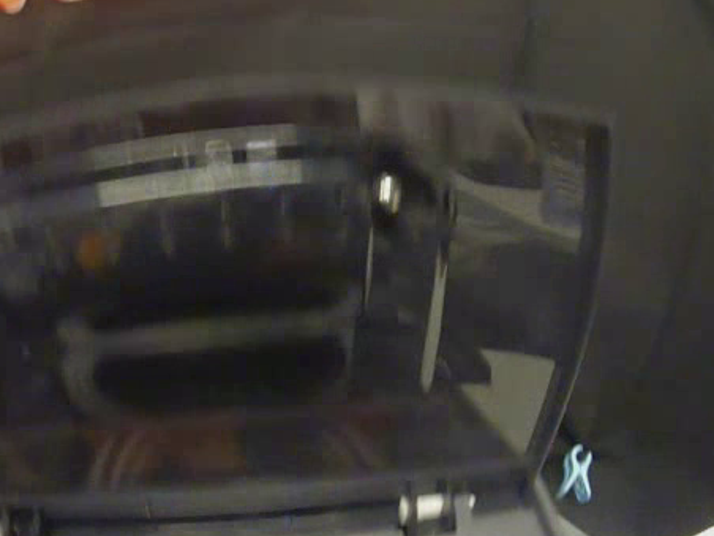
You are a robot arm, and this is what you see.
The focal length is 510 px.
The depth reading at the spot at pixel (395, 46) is 25.1in.
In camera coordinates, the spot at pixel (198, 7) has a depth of 22.0in.
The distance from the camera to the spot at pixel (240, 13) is 22.6in.
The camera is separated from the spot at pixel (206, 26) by 22.5in.
